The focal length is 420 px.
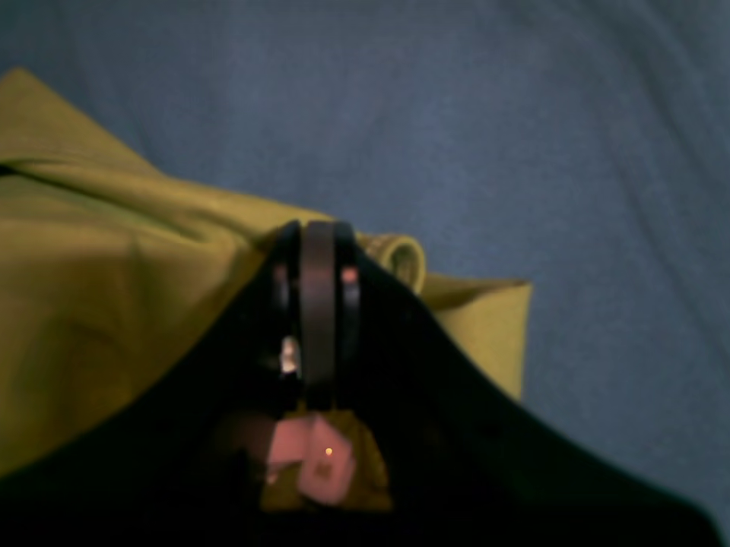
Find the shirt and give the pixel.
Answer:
(29,304)

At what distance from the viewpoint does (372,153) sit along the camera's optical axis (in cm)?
12.1

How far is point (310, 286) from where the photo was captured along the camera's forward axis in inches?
3.62

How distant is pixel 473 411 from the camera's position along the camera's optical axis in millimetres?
62

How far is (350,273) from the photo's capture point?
0.306ft

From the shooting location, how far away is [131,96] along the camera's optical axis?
14.8cm

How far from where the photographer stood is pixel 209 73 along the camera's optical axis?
139 mm

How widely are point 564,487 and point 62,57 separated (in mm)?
220

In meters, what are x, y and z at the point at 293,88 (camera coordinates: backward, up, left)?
(-0.129, 0.058, 0.023)

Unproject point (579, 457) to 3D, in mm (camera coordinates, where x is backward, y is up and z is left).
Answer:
(-55, -23, -27)

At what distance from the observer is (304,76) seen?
129mm

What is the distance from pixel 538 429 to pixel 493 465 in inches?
0.40

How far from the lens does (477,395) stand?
6.5 centimetres
